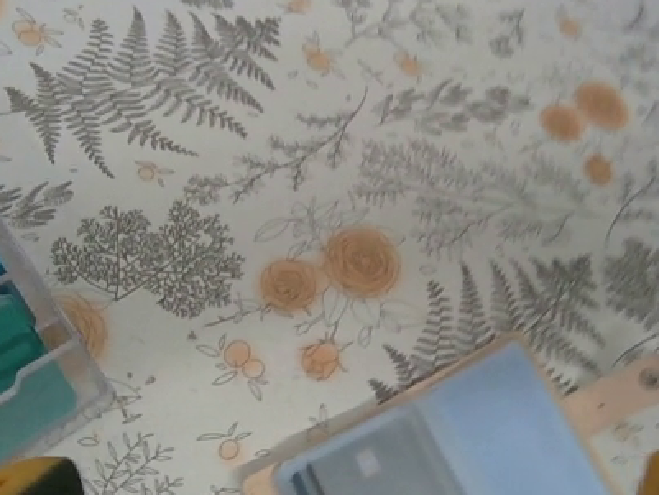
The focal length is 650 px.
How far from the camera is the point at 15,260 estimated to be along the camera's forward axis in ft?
0.810

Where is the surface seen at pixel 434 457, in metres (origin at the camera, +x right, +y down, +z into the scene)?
(0.048, 0.095, 0.290)

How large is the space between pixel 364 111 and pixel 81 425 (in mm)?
223

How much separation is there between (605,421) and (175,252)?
230 millimetres

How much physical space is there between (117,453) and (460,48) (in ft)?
1.028

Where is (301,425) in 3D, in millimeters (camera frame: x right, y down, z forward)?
(-12, 80, 291)

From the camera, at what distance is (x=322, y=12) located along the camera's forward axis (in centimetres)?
40.1

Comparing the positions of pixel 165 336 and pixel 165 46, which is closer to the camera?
pixel 165 336

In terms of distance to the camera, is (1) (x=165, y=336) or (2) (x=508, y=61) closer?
(1) (x=165, y=336)

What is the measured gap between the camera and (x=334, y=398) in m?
0.299

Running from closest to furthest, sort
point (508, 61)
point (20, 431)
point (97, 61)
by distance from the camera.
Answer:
point (20, 431) < point (97, 61) < point (508, 61)

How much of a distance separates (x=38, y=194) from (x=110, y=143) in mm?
43

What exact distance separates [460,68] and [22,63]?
10.02 inches

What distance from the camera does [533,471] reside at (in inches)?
11.79

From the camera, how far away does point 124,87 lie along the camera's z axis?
0.343 meters

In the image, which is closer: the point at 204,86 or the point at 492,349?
the point at 492,349

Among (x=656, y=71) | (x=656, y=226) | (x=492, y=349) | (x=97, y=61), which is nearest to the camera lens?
(x=492, y=349)

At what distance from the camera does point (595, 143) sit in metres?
0.411

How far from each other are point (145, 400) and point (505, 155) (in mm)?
246

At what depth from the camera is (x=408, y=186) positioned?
14.19 inches

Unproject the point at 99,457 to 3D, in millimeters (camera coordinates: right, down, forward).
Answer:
(-94, 86, 265)

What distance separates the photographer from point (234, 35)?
37.6 centimetres

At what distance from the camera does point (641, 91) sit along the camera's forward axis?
1.460 ft
